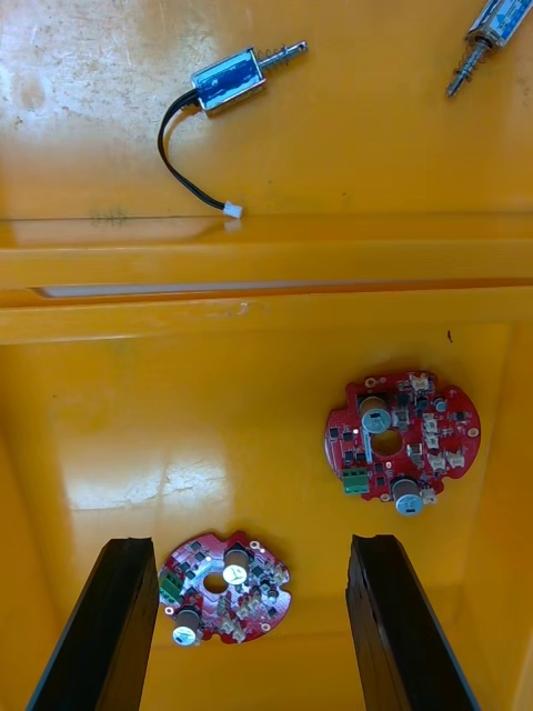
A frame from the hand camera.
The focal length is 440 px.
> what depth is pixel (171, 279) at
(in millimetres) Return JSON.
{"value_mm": 165}
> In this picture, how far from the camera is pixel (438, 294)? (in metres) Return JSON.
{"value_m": 0.172}
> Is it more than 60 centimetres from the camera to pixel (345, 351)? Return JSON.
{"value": false}
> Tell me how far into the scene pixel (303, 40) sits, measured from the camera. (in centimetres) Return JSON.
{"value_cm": 19.5}
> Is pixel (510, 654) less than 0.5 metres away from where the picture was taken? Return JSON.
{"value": true}
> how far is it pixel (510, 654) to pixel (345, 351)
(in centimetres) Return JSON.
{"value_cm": 21.8}
